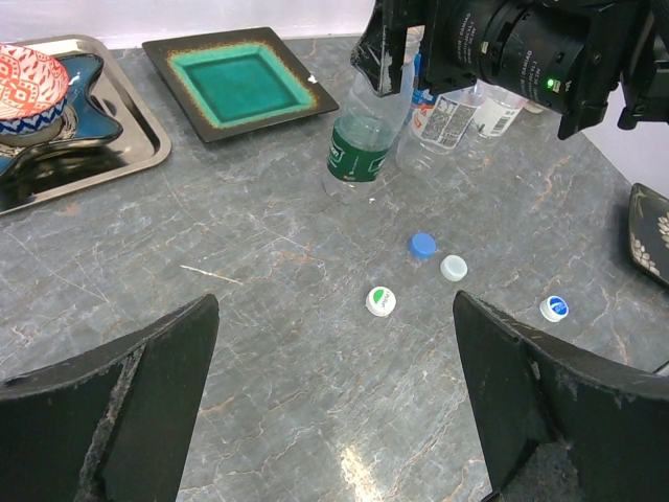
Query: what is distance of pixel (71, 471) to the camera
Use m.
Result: Approximately 0.069 m.
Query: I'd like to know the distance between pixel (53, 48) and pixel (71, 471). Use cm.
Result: Just about 65.8 cm.
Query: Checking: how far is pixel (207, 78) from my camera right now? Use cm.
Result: Roughly 57.2 cm from the viewpoint.
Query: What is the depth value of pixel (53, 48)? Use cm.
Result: About 54.1 cm from the camera.
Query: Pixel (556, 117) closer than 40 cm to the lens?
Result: No
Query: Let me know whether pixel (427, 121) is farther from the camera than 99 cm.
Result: No
